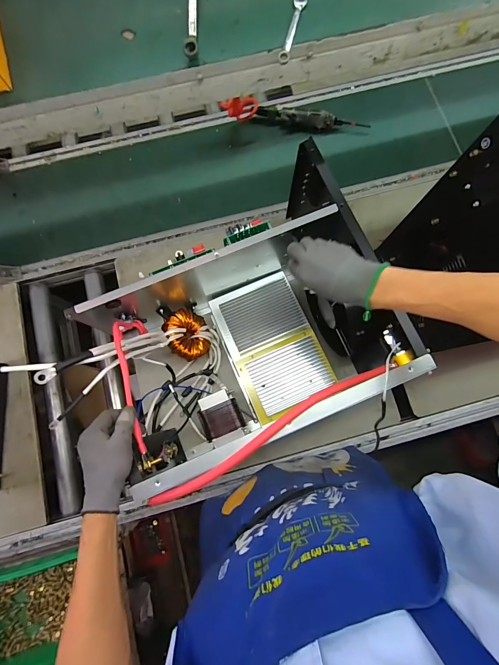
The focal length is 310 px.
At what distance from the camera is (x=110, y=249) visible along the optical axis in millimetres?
845

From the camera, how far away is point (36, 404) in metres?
0.77

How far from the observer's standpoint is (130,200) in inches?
34.07

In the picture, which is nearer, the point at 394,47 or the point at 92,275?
the point at 394,47

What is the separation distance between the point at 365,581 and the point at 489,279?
0.31 metres

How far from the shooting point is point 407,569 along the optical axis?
224 mm

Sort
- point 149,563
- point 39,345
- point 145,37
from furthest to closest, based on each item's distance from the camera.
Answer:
point 149,563 → point 39,345 → point 145,37

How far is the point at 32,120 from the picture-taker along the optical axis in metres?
0.48

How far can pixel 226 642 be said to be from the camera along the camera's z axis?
246 mm

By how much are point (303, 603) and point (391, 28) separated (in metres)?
0.74

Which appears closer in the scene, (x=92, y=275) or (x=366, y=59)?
(x=366, y=59)

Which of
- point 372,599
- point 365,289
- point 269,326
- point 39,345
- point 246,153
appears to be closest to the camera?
point 372,599

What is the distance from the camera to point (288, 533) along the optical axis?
31.9 centimetres

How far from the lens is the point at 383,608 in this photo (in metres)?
0.20

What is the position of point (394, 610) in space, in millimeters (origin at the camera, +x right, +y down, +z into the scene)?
(93, 178, 199)

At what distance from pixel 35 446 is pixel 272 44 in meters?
0.94

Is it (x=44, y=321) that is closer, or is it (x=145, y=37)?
(x=145, y=37)

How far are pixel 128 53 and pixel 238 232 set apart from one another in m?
0.31

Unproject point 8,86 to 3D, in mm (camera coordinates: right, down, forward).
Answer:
(-353, -361, 456)

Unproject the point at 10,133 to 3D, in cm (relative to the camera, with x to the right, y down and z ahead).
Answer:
(-37.8, -31.5, 49.1)

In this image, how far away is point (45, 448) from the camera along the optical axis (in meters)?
0.77

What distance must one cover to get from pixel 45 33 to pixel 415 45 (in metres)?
0.59

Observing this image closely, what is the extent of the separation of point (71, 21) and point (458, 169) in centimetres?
65.1
